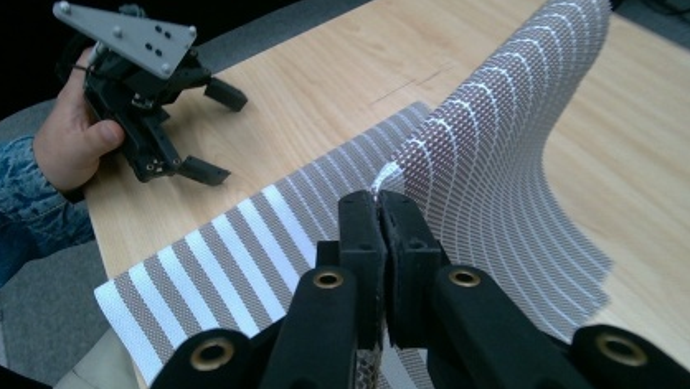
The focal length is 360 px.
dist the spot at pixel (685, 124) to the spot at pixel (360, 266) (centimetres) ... 42.0
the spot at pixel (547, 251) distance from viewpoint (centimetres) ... 27.7
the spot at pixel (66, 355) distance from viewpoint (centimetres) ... 83.2
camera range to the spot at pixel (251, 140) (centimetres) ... 36.8
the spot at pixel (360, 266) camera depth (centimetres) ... 7.8
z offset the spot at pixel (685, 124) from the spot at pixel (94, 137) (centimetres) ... 6.0
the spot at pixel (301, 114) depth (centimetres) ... 38.2
